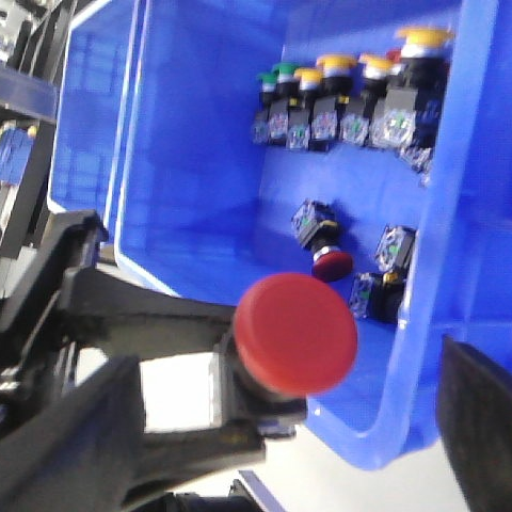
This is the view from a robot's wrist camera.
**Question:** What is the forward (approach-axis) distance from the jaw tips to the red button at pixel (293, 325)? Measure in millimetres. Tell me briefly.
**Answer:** Estimated 43 millimetres.

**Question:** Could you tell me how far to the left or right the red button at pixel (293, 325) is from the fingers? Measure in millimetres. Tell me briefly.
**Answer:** Best guess: 1 millimetre to the right.

